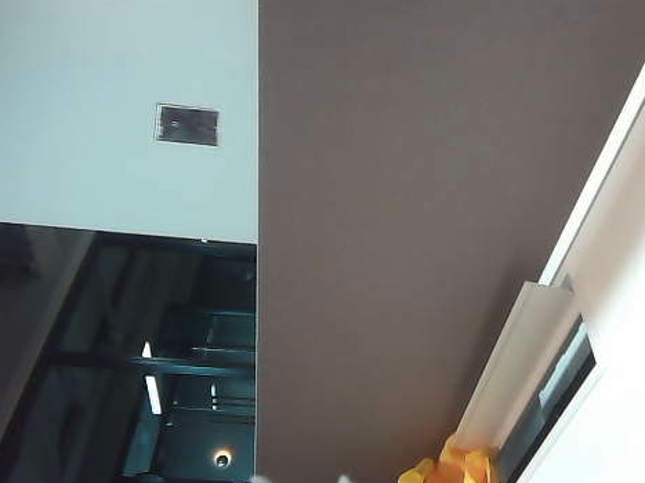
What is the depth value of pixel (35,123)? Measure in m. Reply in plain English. The camera sees pixel (35,123) at a depth of 2.29 m.
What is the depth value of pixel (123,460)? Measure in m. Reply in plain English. The camera sees pixel (123,460) at a depth of 5.39 m.
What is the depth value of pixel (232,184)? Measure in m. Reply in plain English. The camera sees pixel (232,184) at a depth of 2.37 m.
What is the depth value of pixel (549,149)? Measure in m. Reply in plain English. The camera sees pixel (549,149) at a depth of 0.57 m.
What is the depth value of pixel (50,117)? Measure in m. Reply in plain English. The camera sees pixel (50,117) at a depth of 2.28 m.
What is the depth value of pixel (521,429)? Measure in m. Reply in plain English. The camera sees pixel (521,429) at a depth of 0.79 m.
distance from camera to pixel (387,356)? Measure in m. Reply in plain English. The range from the camera to pixel (387,356) is 0.80 m.
